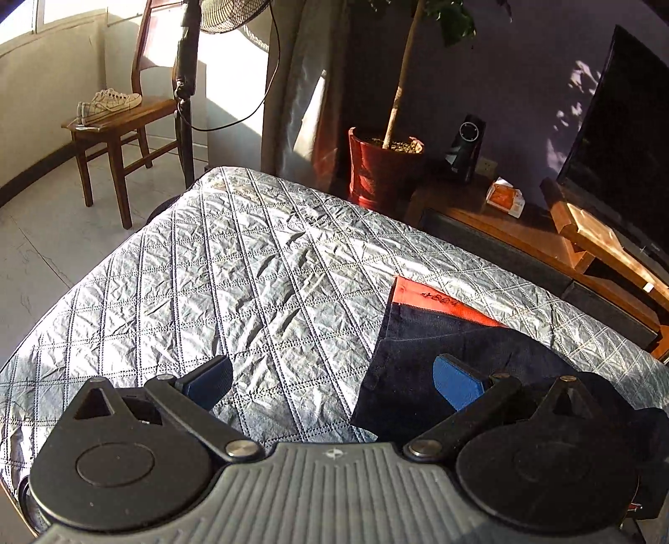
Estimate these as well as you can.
Prompt: Relative to point column 577, row 129, how far back does point column 92, row 173 sit?
[1] 21.4 cm [2] 83.8 cm [3] 42.4 cm
Response: [3]

Prompt: Can you tell how far the orange waistband near column 430, row 299 is from the camera?
[1] 39.7 cm [2] 119.7 cm [3] 68.9 cm
Response: [1]

Prompt: Which is further into the scene, point column 255, row 432 or point column 415, row 133?
[1] point column 255, row 432 [2] point column 415, row 133
Response: [2]

Prompt: Tell me how far it is between the orange waistband near column 430, row 299 and point column 577, row 129.
[1] 70.1 cm [2] 114.1 cm [3] 185.9 cm
Response: [2]

Prompt: I'd like the distance from the camera to point column 165, row 194.
[1] 248.7 cm [2] 117.8 cm
Response: [2]

